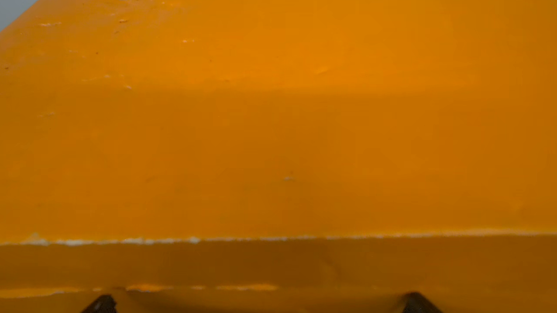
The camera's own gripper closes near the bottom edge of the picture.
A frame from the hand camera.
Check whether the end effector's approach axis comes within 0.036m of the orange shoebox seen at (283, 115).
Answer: no
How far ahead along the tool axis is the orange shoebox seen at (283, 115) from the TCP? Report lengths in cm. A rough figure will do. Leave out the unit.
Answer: 2
